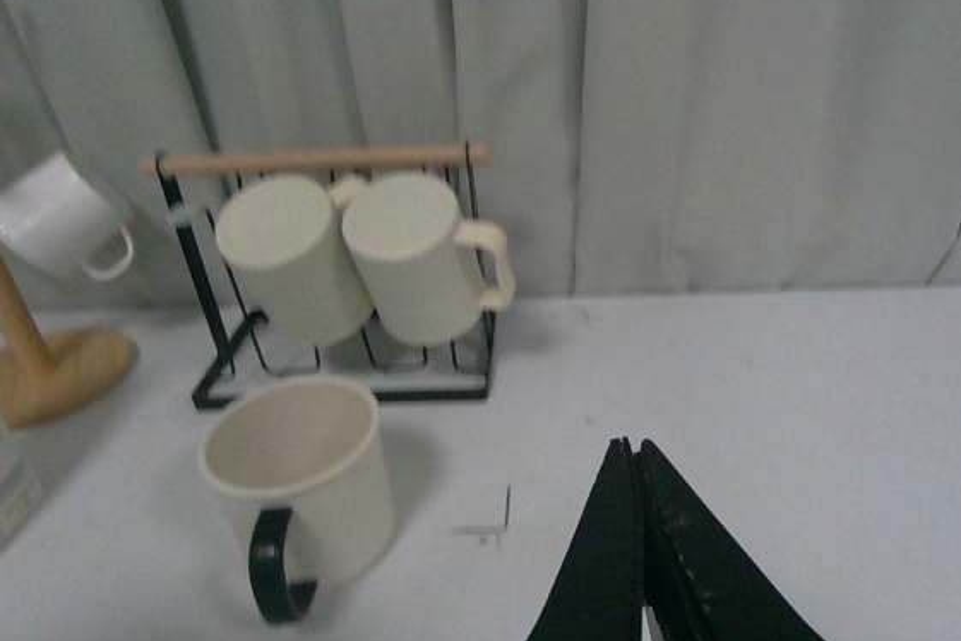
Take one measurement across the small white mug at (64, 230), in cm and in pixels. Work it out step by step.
Physical span ≈ 6.8 cm
Edge pixels: (37, 266), (97, 189)
Span in the image = √((97 - 37)² + (266 - 189)²) = 98 px
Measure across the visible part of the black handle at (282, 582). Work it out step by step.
Physical span ≈ 5.4 cm
Edge pixels: (260, 514), (295, 620)
Span in the image = √((295 - 260)² + (620 - 514)²) = 112 px
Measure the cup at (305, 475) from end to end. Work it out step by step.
Physical span ≈ 11.9 cm
Edge pixels: (268, 386), (348, 579)
Span in the image = √((348 - 268)² + (579 - 386)²) = 209 px
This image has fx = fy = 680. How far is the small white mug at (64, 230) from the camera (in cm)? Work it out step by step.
Depth = focal length × physical span / span in the image = 680 × 6.8 / 98 = 47.2 cm
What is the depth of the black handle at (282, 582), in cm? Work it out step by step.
Depth = focal length × physical span / span in the image = 680 × 5.4 / 112 = 32.8 cm
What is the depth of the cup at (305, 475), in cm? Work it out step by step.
Depth = focal length × physical span / span in the image = 680 × 11.9 / 209 = 38.7 cm
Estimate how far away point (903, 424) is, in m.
0.489
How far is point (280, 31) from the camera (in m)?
0.482
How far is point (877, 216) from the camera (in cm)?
59.3
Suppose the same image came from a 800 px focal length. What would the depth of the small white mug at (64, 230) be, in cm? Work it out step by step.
Depth = focal length × physical span / span in the image = 800 × 6.8 / 98 = 55.5 cm
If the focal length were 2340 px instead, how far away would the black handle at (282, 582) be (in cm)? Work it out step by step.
Depth = focal length × physical span / span in the image = 2340 × 5.4 / 112 = 112.8 cm
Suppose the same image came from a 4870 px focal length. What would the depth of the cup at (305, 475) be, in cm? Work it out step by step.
Depth = focal length × physical span / span in the image = 4870 × 11.9 / 209 = 277.3 cm
